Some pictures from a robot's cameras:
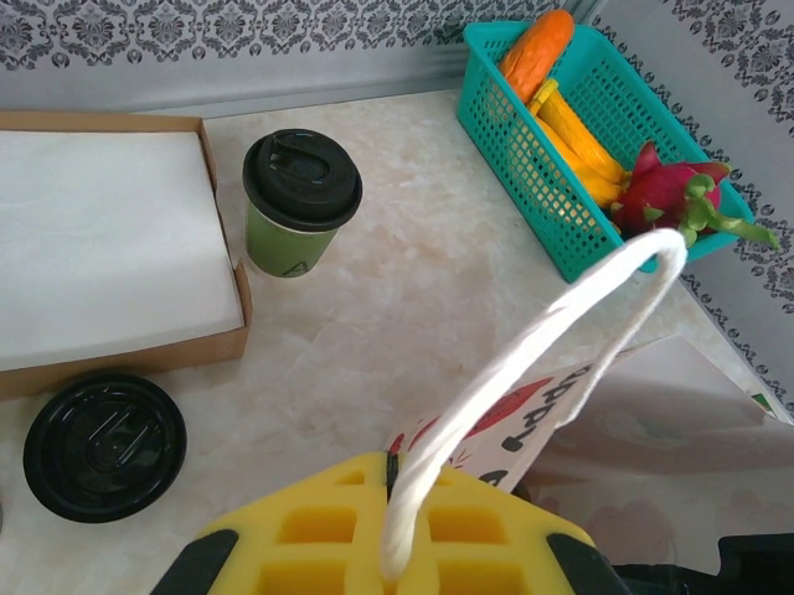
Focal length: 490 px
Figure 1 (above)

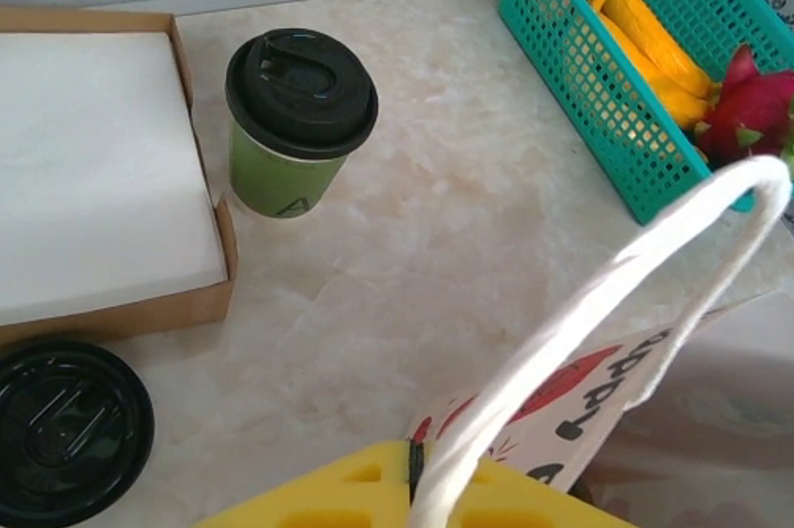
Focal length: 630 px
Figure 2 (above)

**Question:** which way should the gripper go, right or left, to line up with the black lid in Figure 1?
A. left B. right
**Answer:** A

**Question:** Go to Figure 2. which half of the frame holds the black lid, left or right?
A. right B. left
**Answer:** B

